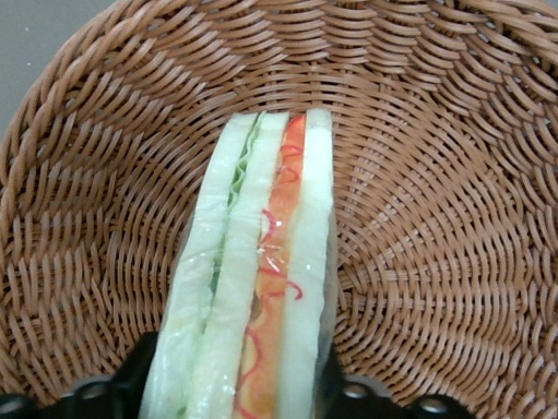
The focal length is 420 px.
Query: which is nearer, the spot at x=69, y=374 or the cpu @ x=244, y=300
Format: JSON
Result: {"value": null}
Query: Point to a sandwich. Format: JSON
Result: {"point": [263, 274]}
